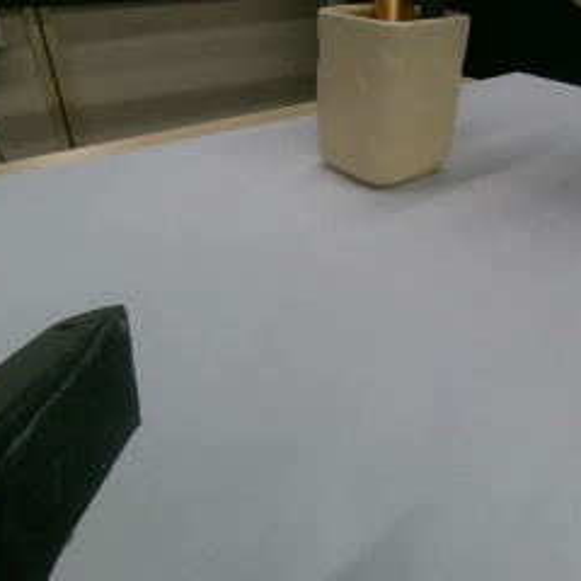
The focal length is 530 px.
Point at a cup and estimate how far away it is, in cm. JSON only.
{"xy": [388, 71], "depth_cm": 32.4}
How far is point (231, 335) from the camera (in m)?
0.242
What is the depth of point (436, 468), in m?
0.184
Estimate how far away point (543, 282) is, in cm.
28.2
